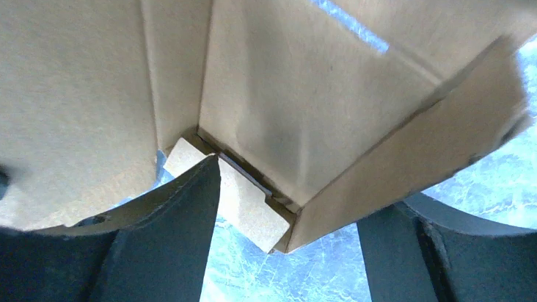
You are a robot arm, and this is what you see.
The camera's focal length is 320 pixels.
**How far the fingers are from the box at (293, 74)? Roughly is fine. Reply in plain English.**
From the fingertips, the distance to the box at (293, 74) comes to 5 centimetres.

